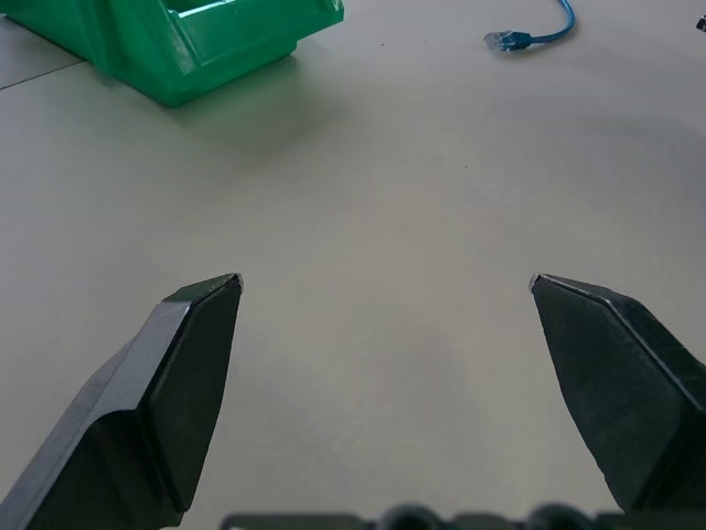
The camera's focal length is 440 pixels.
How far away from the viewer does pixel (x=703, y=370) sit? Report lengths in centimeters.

6.4

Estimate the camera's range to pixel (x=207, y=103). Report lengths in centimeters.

23.7

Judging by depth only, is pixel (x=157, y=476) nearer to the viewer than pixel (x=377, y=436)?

Yes.

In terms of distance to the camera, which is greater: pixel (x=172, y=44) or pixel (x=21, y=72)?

pixel (x=21, y=72)

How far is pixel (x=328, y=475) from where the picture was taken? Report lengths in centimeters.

11.9

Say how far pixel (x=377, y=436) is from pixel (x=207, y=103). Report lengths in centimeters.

19.7

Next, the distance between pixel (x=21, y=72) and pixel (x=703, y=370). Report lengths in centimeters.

32.3

